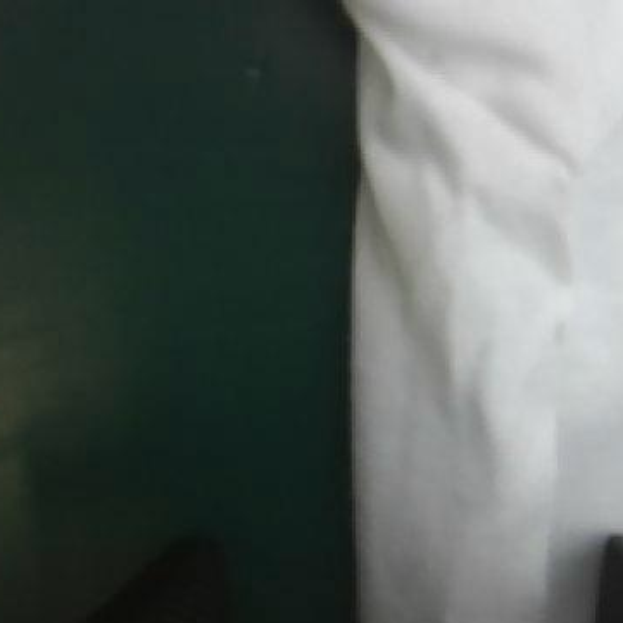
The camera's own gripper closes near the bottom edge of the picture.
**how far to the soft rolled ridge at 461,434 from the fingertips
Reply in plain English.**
The gap between the jaw tips and the soft rolled ridge at 461,434 is about 3 cm.

